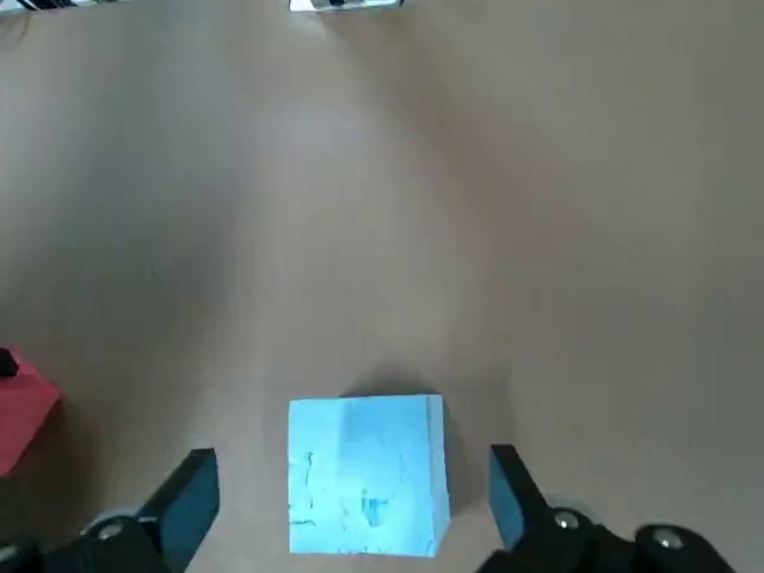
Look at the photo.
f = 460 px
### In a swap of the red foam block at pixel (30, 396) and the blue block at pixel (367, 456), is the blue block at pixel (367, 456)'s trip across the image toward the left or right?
Left

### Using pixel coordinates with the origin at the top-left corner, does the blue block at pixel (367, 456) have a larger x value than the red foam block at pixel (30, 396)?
Yes

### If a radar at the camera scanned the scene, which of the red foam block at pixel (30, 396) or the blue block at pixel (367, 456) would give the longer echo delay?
The red foam block

